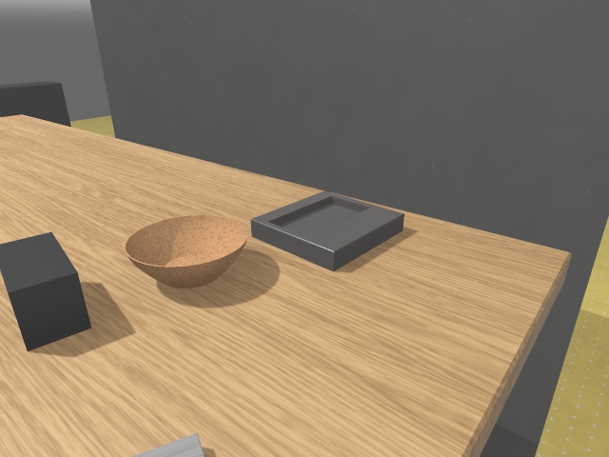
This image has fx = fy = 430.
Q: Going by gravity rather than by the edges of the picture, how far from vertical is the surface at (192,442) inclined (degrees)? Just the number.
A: 90
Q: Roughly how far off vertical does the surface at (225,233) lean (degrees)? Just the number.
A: 34
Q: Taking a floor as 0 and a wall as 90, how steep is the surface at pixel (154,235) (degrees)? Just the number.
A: 59
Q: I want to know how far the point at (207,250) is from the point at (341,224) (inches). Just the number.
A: 4
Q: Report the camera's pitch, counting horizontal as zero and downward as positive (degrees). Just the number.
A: 24
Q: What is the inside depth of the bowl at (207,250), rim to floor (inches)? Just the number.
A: 1
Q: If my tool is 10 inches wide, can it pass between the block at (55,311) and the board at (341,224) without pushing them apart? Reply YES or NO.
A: NO
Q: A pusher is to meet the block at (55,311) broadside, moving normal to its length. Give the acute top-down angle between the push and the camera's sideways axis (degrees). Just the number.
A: 38
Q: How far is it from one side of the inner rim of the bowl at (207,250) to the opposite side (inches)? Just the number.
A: 3
